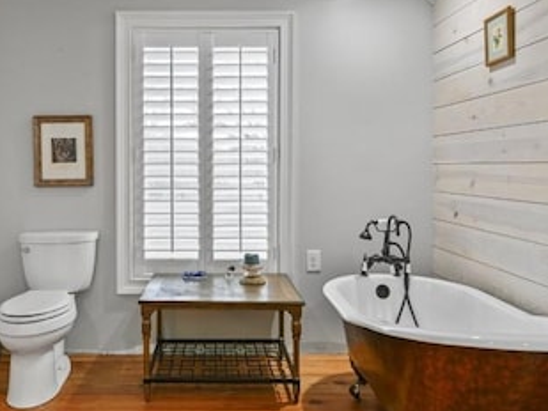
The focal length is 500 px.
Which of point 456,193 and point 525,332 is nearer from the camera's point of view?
point 525,332

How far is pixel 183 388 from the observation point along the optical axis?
278cm

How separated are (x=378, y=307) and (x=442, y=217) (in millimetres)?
734

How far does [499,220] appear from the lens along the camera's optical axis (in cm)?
255

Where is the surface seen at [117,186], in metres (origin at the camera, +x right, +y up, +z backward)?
(-0.98, 0.12, -3.06)

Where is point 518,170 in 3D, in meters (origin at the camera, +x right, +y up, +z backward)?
(1.08, 0.16, -2.38)

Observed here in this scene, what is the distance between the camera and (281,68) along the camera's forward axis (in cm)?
311

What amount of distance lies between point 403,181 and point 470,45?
90 centimetres

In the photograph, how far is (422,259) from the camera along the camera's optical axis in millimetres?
3301

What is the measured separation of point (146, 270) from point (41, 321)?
0.82 metres

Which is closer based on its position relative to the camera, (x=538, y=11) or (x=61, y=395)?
(x=538, y=11)

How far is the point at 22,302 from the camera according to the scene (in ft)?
8.43

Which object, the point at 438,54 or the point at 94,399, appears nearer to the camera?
the point at 94,399

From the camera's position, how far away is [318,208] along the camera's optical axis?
3.22m

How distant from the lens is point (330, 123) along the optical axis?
3.19m

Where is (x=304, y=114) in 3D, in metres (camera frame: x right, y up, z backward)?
(0.18, 0.58, -3.16)

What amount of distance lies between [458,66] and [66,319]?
8.38 ft

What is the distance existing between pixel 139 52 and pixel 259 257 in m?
1.49

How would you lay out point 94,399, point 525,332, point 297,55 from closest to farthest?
point 525,332 → point 94,399 → point 297,55

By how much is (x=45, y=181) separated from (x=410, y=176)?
2.29 metres

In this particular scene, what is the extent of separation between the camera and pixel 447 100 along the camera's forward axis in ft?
10.0

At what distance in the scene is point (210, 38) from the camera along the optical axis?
3053 mm

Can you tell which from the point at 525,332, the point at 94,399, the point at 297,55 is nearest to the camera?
the point at 525,332
